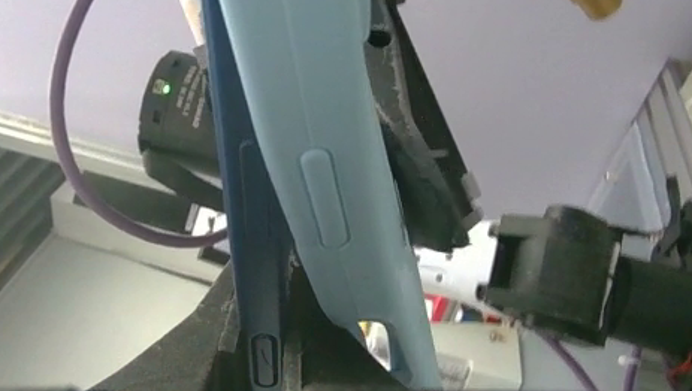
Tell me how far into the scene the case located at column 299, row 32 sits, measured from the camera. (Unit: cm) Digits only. 6.6
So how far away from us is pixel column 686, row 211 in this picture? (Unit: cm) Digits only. 52.7
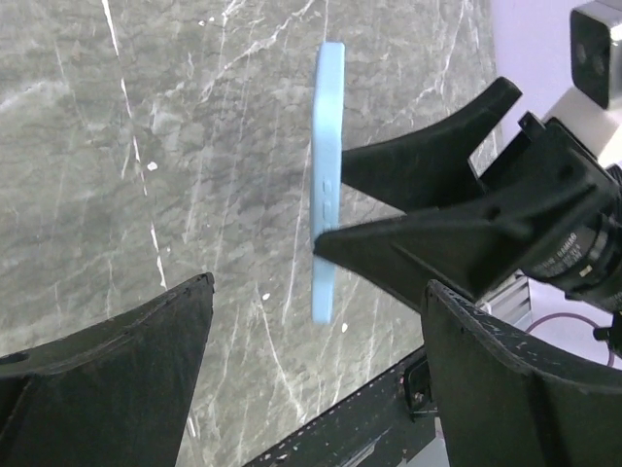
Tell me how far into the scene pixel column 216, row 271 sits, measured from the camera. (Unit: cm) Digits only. 33.9
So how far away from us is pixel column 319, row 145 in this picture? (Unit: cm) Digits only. 16.1
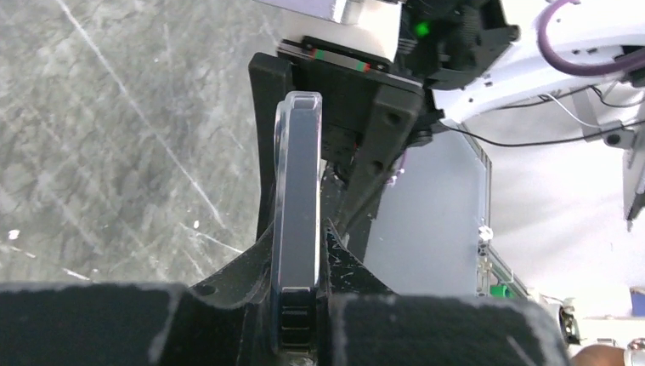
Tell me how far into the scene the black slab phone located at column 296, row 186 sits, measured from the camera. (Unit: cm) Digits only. 9.2
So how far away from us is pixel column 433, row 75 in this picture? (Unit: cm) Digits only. 27.4
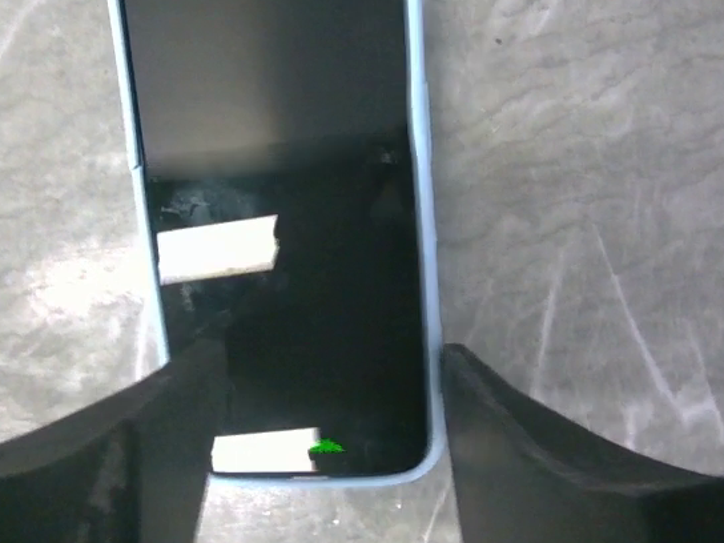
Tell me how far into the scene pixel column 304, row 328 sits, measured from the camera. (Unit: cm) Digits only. 15.2
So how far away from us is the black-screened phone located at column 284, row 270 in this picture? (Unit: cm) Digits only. 15.1
